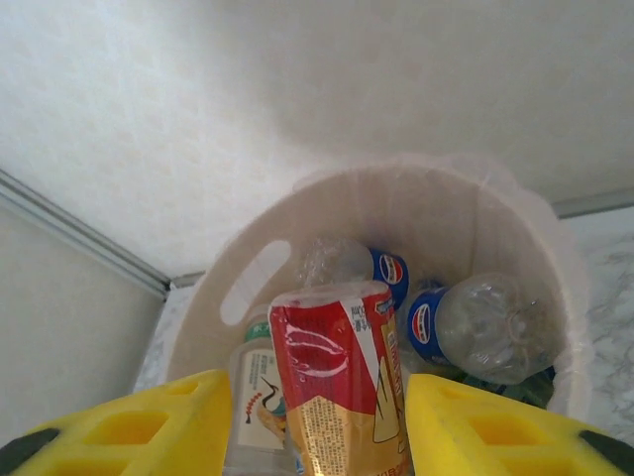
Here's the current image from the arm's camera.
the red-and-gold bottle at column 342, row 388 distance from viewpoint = 172 millimetres
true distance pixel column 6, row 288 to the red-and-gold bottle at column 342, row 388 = 730 millimetres
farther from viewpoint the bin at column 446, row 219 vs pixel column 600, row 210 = Pixel column 600, row 210
